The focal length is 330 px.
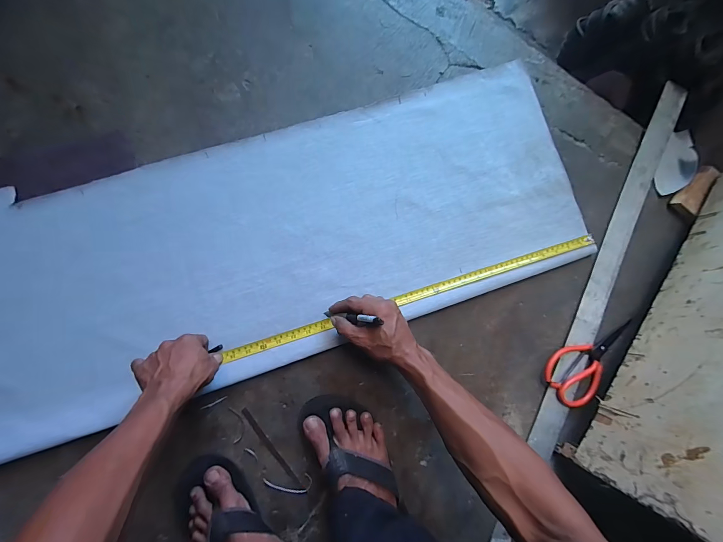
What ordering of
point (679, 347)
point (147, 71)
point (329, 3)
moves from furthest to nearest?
1. point (329, 3)
2. point (147, 71)
3. point (679, 347)

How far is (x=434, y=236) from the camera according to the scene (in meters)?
0.585

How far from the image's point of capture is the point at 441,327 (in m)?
0.578

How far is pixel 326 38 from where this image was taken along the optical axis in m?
0.592

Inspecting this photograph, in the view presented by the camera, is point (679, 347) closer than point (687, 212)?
Yes

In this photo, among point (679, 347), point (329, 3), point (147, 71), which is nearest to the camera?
point (679, 347)

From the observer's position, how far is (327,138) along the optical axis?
1.878ft

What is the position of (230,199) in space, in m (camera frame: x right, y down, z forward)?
(-0.219, -0.119, 0.552)

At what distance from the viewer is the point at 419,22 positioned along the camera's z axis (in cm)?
61.2

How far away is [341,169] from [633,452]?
593 millimetres

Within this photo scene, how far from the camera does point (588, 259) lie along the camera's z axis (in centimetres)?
60.2

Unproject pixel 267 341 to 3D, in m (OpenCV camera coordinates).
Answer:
(-0.155, 0.115, 0.543)

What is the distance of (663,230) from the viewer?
60.9 cm

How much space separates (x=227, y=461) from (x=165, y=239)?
1.202 feet

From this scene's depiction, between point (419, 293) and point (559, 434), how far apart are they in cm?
34.5

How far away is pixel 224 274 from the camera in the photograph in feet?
1.801

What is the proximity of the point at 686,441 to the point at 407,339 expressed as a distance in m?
0.351

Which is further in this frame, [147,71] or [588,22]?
[588,22]

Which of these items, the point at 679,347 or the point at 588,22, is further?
the point at 588,22

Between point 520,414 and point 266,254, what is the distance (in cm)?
51.6

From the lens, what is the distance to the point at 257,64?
1.893 ft

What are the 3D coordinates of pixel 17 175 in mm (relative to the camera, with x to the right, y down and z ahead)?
(-542, -150, 521)

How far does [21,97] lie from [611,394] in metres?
1.053
